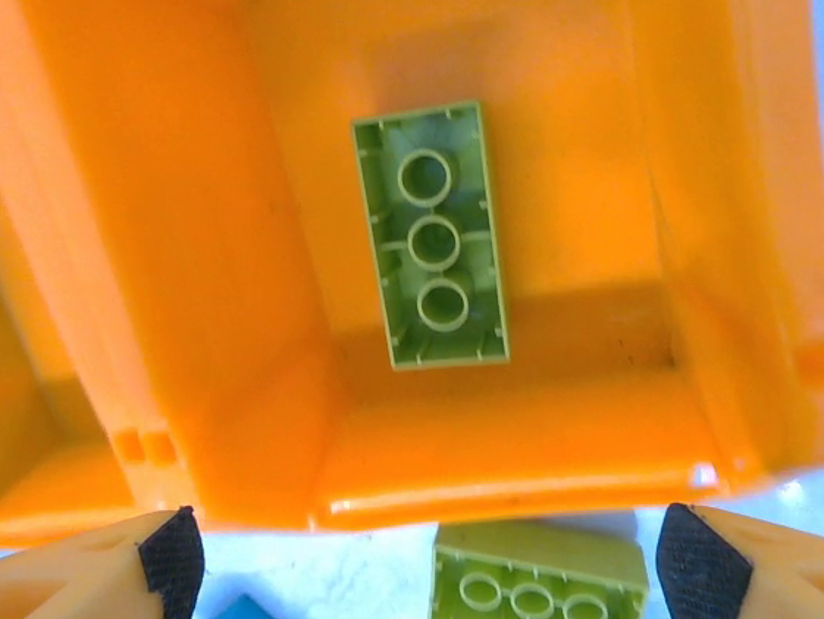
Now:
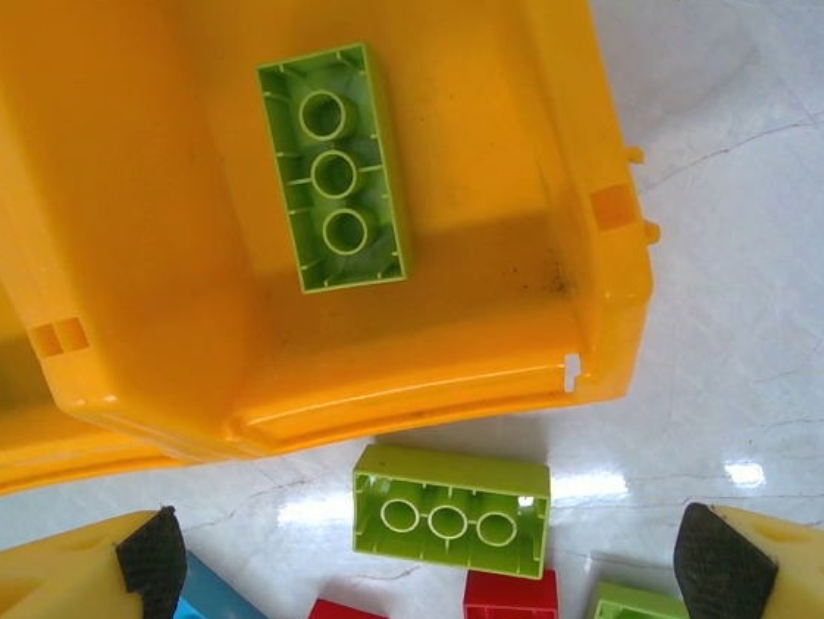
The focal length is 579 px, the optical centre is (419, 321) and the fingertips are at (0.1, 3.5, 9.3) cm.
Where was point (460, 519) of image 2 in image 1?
[545, 600]
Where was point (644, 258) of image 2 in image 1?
out of view
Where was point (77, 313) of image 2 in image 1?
[164, 422]
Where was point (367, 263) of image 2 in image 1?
[463, 334]
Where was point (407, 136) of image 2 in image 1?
[511, 195]
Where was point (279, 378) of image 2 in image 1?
[363, 454]
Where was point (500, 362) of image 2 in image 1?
[619, 466]
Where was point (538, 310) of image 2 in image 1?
[650, 394]
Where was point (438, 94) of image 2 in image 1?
[547, 150]
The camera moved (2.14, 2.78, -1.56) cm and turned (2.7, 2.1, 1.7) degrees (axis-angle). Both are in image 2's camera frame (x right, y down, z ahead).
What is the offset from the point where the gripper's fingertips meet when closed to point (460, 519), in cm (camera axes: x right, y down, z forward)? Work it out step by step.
Match in image 1: (545, 600)
Lens distortion: small
With the camera's turn undone = (545, 600) rotated by (-2.7, -2.1, -1.7) degrees = (534, 628)
Parallax in y = 628 - 519 = 109 px
Pixels from centre = 628 - 321 = 307 px
Depth = (focal length × move down - pixels from centre × move ahead) / parallax = (579 × 2.78 - 307 × (-1.56)) / 109 = (1609.62 - (-478.92)) / 109 = 2088.54 / 109 = 19.2 cm
Right of the camera = (x - centre x) × depth / focal length = (460 - 419) × 19.2 / 579 = 1.4 cm
Down from the camera = (y - centre y) × depth / focal length = (519 - 321) × 19.2 / 579 = 6.6 cm
Offset = (right, down, depth) - fingertips = (1.4, 6.6, 19.2) - (0.1, 3.5, 9.3) = (1.3, 3.1, 9.9) cm
Between the fingers? no
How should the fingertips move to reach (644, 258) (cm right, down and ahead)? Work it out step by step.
Match in image 1: out of view, so can't triangulate
Depth by eye ≈ 10.2 cm
Right of the camera = (x - centre x) × depth / focal length = (644 - 419) × 10.2 / 579 = 4.0 cm
Down from the camera = (y - centre y) × depth / focal length = (258 - 321) × 10.2 / 579 = -1.1 cm
Offset = (right, down, depth) - fingertips = (4.0, -1.1, 10.2) - (0.1, 3.5, 9.3) = (3.9, -4.6, 0.9) cm
Between the fingers? no
